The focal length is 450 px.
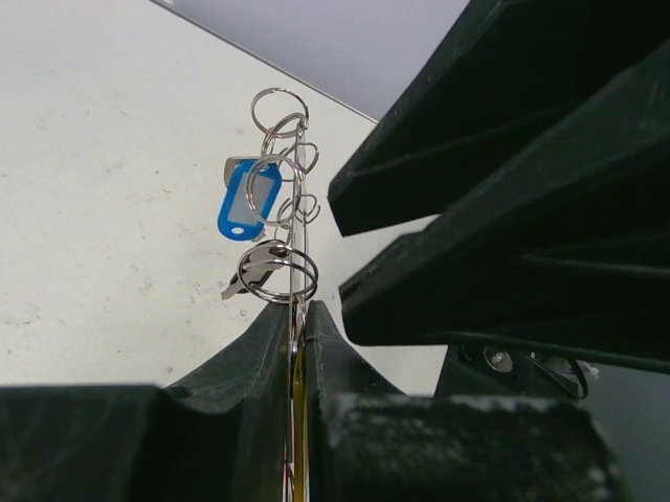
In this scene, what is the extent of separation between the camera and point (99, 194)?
411 millimetres

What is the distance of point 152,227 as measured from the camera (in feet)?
1.333

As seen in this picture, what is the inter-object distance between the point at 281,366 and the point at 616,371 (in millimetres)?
514

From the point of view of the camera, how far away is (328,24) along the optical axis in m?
0.689

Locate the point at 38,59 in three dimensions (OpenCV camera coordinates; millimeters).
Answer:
(-345, -224, 510)

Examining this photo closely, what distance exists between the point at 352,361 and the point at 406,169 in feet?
0.158

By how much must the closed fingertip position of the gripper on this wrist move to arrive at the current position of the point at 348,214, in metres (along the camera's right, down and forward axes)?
(0.015, -0.028, -0.030)

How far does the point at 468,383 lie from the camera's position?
412mm

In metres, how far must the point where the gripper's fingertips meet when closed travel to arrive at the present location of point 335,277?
0.293

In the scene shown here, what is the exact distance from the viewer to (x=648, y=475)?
0.415 metres

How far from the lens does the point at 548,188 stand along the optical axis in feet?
0.207

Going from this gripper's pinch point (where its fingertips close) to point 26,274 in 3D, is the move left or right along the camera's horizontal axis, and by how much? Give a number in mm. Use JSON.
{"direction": "left", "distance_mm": 225}

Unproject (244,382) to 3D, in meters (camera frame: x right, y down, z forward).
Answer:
(-0.016, 0.023, 0.079)

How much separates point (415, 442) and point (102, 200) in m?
0.439

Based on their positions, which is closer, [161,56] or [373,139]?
[373,139]

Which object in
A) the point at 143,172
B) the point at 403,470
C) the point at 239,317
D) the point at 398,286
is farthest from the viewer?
the point at 143,172

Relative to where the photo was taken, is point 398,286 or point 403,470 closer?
point 403,470

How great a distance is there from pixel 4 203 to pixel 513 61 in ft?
1.369

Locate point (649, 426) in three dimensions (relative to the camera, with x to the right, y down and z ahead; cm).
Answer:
(31.3, 17.4, 45.7)

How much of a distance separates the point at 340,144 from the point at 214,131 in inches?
6.58

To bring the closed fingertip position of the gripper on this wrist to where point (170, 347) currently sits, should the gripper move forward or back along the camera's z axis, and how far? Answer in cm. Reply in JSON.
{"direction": "forward", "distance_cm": 18.8}

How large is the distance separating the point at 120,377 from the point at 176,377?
38 millimetres

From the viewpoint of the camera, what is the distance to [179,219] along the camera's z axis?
16.68 inches

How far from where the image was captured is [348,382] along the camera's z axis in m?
0.080

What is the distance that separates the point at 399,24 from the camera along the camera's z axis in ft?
2.141

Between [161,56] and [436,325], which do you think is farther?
[161,56]

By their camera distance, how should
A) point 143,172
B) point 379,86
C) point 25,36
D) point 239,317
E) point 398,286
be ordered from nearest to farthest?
point 398,286 < point 239,317 < point 143,172 < point 25,36 < point 379,86
